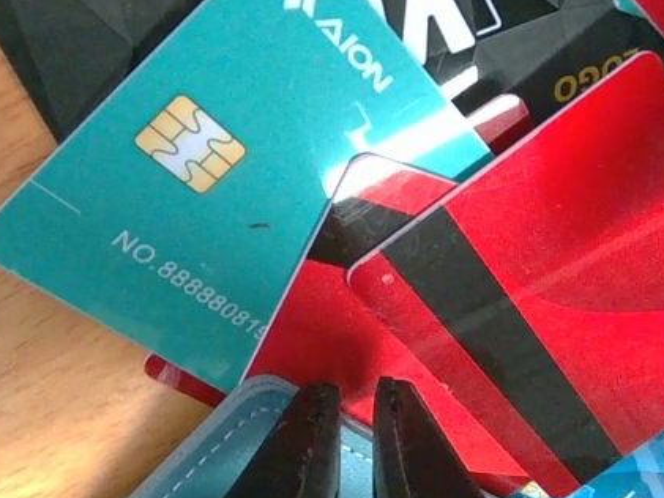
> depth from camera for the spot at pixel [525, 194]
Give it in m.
roughly 0.09 metres
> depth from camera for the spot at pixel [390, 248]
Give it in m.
roughly 0.09 metres
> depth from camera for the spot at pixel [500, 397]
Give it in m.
roughly 0.11 metres
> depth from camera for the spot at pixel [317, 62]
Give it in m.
roughly 0.07 metres
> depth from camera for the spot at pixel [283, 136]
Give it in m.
roughly 0.08 metres
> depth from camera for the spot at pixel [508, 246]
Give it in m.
roughly 0.10 metres
